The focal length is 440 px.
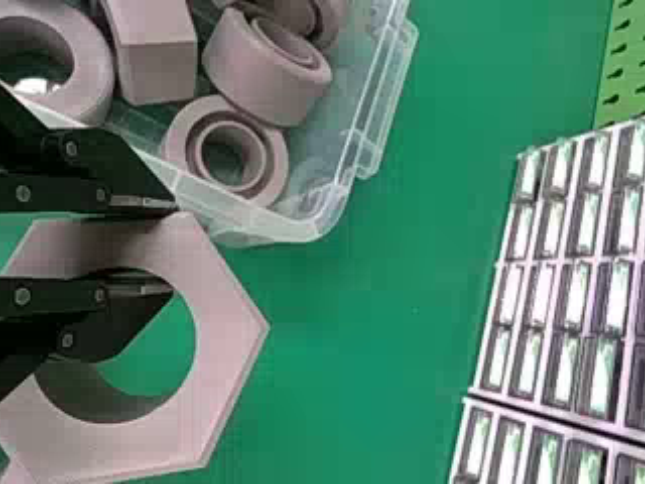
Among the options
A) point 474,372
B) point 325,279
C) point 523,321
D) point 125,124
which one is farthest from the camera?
point 474,372

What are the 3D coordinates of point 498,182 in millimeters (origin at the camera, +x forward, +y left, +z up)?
(573, -238, 80)

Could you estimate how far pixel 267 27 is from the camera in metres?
0.370

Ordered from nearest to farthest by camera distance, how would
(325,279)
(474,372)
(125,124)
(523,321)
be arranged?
1. (125,124)
2. (325,279)
3. (523,321)
4. (474,372)

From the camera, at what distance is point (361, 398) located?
1.475ft

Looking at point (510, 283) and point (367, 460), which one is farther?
point (510, 283)

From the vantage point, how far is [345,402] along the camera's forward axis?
441 millimetres

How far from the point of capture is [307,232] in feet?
0.927

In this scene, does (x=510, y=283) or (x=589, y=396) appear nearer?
(x=589, y=396)

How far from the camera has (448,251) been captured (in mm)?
522

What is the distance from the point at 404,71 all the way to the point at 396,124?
0.559 ft

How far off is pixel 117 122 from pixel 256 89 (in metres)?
0.117

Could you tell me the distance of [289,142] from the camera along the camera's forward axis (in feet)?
1.348

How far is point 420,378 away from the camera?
486 millimetres

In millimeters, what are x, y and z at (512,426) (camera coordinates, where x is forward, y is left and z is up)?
(440, -200, -194)

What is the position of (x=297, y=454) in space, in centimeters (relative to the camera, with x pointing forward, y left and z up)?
(41.2, 2.3, -20.2)

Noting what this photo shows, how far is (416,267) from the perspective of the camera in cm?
49.8

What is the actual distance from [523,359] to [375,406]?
0.557ft

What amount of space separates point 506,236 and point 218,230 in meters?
0.382

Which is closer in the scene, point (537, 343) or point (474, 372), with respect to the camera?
point (537, 343)

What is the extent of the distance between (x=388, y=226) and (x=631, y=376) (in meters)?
0.270

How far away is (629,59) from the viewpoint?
26.25 inches

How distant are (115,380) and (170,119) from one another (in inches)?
8.51
